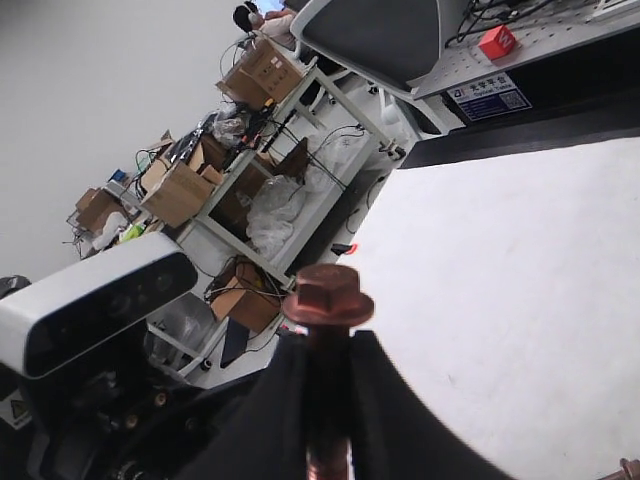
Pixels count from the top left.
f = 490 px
In the depth comparison of the spot at (98, 167) and the spot at (475, 147), the closer one is the spot at (475, 147).
The additional distance from the camera to the spot at (23, 39), beyond the spot at (67, 355), is 115.7 inches.
The nearer to the camera, of the spot at (399, 259) and the spot at (272, 373), is the spot at (272, 373).
The range from the camera to the spot at (24, 446) is 8.8 inches.
The estimated distance from the spot at (24, 446) to the spot at (272, 373) is 7.6 inches.
